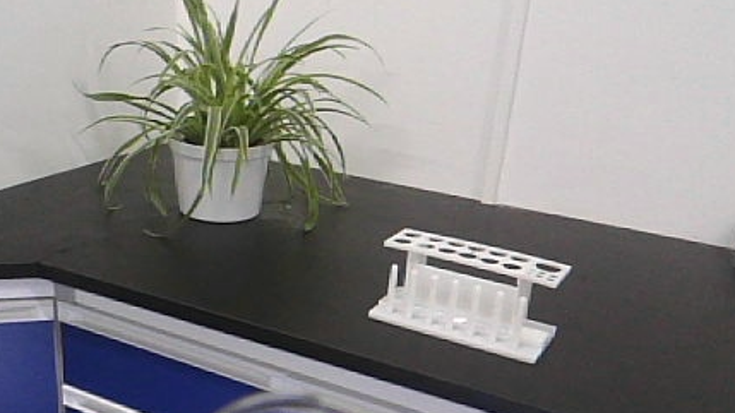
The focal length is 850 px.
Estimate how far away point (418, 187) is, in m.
1.672
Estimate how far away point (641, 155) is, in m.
1.459
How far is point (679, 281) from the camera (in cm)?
127.1
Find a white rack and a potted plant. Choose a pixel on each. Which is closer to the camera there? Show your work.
White rack: pixel (456, 307), depth ≈ 107.5 cm
Potted plant: pixel (232, 107), depth ≈ 128.1 cm
Comparison: 107.5 < 128.1
Answer: white rack
